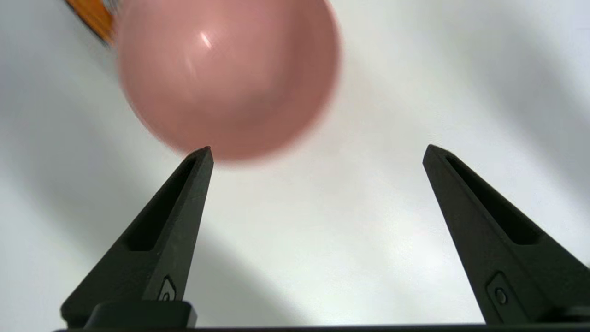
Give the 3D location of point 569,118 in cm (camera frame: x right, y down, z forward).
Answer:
(27.4, -5.3, 29.9)

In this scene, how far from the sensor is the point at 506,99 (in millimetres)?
293

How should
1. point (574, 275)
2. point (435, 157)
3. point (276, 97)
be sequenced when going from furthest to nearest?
1. point (276, 97)
2. point (435, 157)
3. point (574, 275)

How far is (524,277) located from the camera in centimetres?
7.0

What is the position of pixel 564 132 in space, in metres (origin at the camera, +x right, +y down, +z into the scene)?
(0.269, -0.039, 0.299)

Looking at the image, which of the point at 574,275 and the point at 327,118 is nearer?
the point at 574,275

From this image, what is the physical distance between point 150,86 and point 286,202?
0.151m

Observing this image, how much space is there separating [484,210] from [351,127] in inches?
7.99

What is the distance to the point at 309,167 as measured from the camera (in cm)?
28.3

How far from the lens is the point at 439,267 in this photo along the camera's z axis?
0.298 metres

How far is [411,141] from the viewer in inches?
11.37

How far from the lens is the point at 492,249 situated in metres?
0.082

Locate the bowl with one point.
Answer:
(228, 74)

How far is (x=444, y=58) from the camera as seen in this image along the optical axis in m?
0.286

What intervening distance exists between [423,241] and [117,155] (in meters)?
0.303

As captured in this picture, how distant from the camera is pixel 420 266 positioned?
296 mm

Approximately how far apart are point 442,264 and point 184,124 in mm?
277

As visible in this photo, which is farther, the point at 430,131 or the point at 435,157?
the point at 430,131
